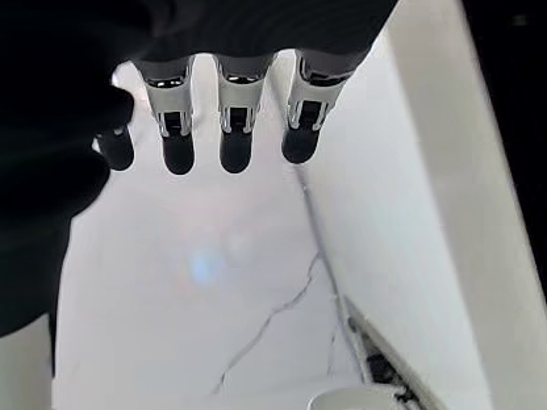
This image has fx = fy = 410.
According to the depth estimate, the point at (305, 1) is 8 cm from the camera.
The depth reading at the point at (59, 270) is 7 cm.
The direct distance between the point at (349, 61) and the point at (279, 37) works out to 3 cm.
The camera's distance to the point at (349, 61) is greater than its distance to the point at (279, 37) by 2 cm.
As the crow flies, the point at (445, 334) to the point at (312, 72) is 26 cm.
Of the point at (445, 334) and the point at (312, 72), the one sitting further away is the point at (445, 334).
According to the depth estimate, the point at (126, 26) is 6 cm from the camera.
